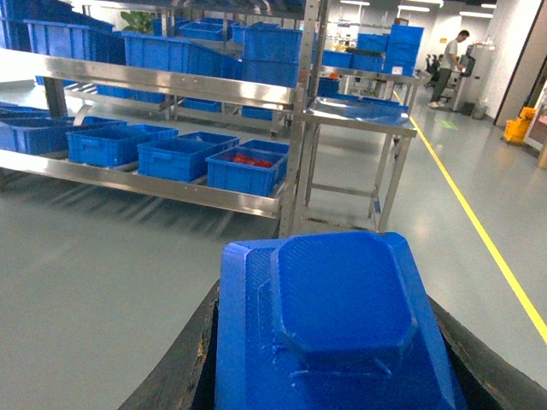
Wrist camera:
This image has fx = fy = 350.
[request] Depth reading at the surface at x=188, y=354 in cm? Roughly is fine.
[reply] 7
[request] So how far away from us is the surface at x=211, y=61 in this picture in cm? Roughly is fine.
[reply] 188
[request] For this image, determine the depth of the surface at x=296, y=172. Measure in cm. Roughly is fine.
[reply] 181
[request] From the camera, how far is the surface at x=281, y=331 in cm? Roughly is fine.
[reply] 6
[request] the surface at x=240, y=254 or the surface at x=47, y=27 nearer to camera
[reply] surface at x=240, y=254
